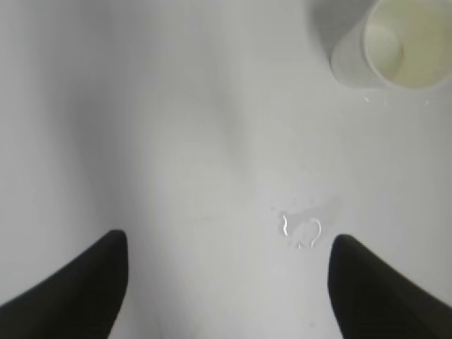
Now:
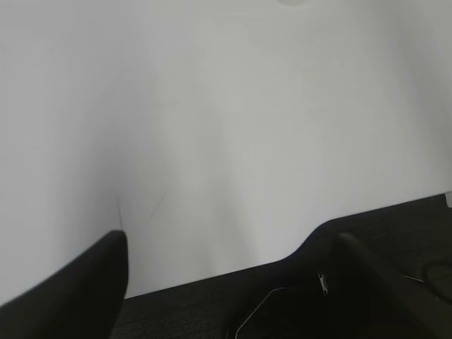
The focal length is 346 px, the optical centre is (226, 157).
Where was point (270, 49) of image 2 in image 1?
[320, 145]
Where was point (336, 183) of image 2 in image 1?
hidden
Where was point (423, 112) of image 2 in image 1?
out of view
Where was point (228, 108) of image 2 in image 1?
[270, 220]
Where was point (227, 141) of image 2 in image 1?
[268, 258]
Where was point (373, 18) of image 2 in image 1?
[446, 100]
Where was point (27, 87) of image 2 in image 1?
[50, 200]
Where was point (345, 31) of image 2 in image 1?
[410, 120]
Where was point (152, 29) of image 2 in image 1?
[183, 119]
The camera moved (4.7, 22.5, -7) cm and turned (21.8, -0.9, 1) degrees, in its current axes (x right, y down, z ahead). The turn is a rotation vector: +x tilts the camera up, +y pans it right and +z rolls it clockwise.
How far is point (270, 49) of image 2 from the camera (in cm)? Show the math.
Match in image 1: (320, 145)
Lens distortion: small
With the camera's turn undone = (320, 145) rotated by (-21.8, 0.9, -1) degrees = (333, 280)
Disparity in y = 280 - 49 = 231 px
Pixels from centre = 280 - 157 = 123 px
Depth = (focal length * move down - pixels from centre * move ahead) / disparity = (346 * 22.5 - 123 * (-7)) / 231 = (7785 - (-861)) / 231 = 8646 / 231 = 37.4 cm
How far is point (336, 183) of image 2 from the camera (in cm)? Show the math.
Match in image 1: hidden, so can't triangulate
Depth by eye ≈ 32.9 cm
